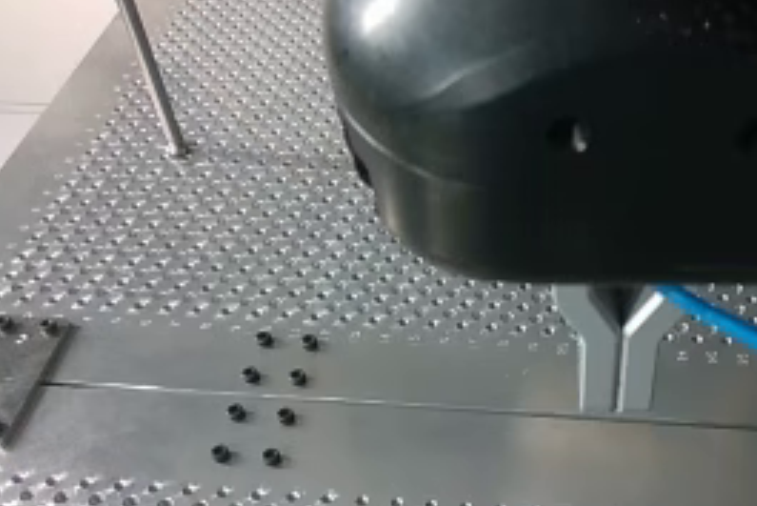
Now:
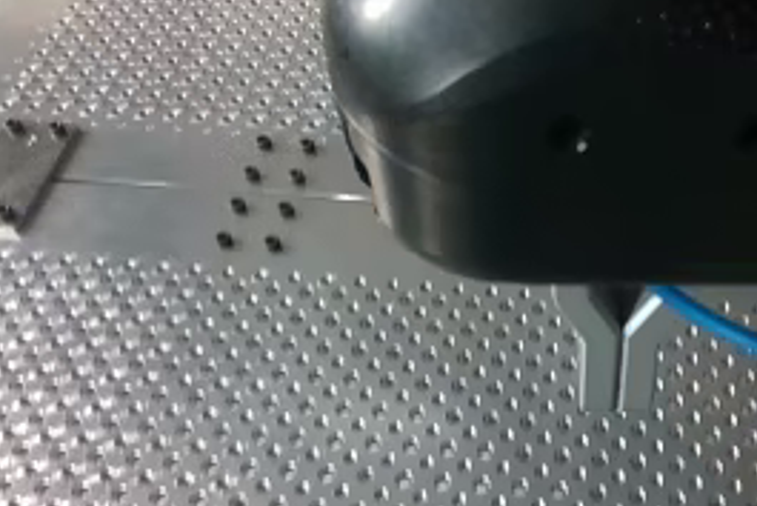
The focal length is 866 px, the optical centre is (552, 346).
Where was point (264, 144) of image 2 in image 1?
[264, 341]
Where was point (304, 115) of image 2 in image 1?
[306, 306]
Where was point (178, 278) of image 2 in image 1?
[171, 499]
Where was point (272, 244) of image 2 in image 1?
[272, 457]
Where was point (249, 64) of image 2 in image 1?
[250, 248]
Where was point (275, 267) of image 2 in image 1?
[274, 484]
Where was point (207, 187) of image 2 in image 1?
[204, 391]
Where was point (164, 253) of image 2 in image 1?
[157, 469]
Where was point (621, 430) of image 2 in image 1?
out of view
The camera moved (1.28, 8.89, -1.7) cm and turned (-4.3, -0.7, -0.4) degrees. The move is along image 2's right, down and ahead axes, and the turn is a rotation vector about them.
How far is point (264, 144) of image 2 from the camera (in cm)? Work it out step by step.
In image 1: (264, 341)
Lens distortion: small
Without the rotation = (264, 341) rotated by (4.3, 0.7, 0.4) degrees = (275, 274)
Shift in y = 274 - 144 = 130 px
Pixels from centre = 274 - 346 = -72 px
Depth = (focal length * move down - pixels from centre * move ahead) / shift = (866 * 8.89 - (-72) * (-1.7)) / 130 = (7698.74 - 122.4) / 130 = 7576.34 / 130 = 58.3 cm
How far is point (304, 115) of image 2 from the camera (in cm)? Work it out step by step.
In image 1: (306, 306)
Lens distortion: small
Without the rotation = (306, 306) rotated by (4.3, 0.7, 0.4) degrees = (316, 239)
Shift in y = 239 - 115 = 124 px
Pixels from centre = 239 - 346 = -107 px
Depth = (focal length * move down - pixels from centre * move ahead) / shift = (866 * 8.89 - (-107) * (-1.7)) / 124 = (7698.74 - 181.9) / 124 = 7516.84 / 124 = 60.6 cm
